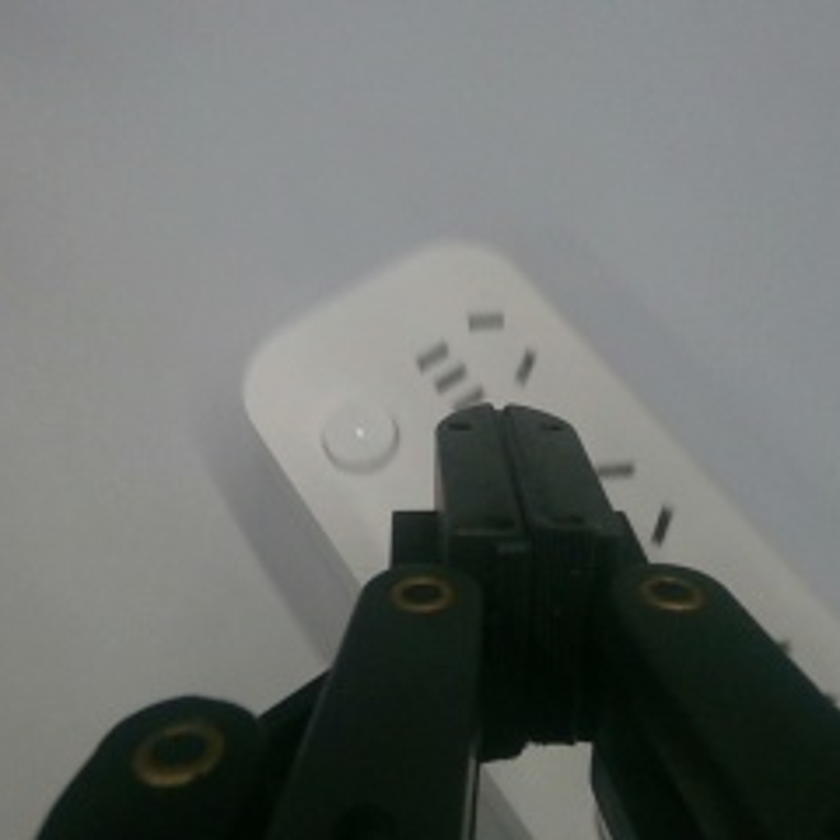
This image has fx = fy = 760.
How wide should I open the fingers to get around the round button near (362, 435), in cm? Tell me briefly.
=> The round button near (362, 435) is approximately 1.4 centimetres in width.
